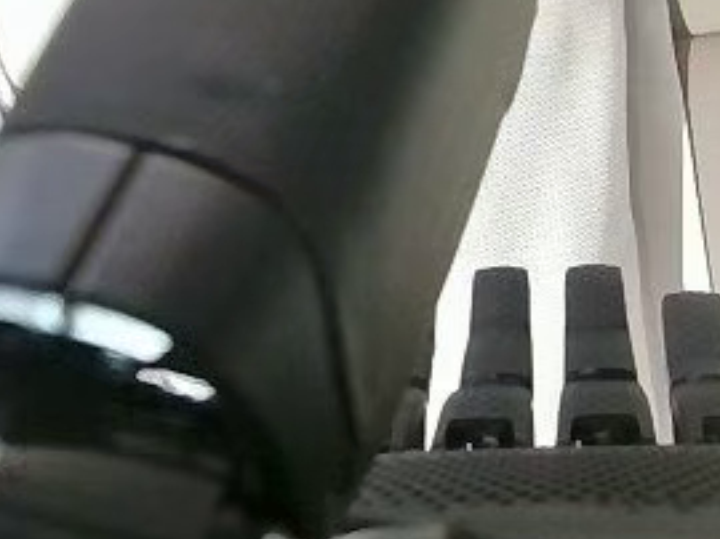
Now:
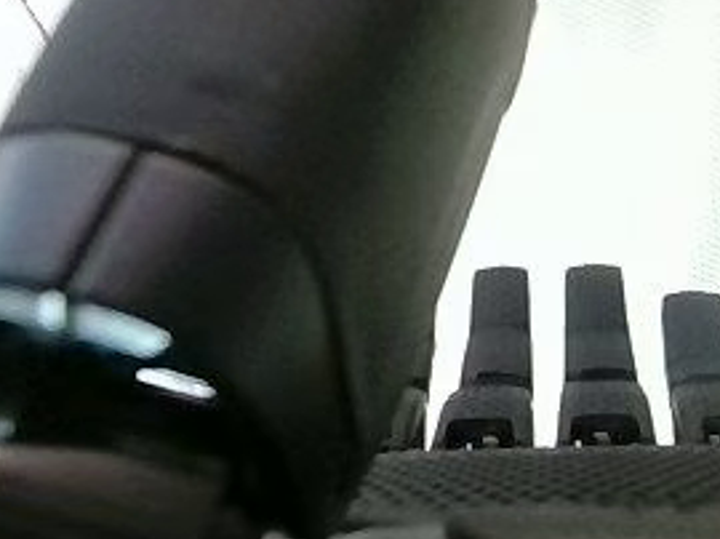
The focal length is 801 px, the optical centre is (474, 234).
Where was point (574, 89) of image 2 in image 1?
out of view
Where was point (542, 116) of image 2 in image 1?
out of view
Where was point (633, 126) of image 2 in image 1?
out of view
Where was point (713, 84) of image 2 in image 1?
out of view
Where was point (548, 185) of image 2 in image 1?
out of view
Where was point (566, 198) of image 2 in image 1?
out of view
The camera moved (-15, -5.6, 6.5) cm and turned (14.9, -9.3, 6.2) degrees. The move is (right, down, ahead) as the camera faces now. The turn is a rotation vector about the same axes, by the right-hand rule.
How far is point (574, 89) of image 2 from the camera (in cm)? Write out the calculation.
Match in image 1: out of view, so can't triangulate
Estimated depth ~ 39.3 cm
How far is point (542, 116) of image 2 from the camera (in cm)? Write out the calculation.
Match in image 1: out of view, so can't triangulate
Estimated depth ~ 40.6 cm
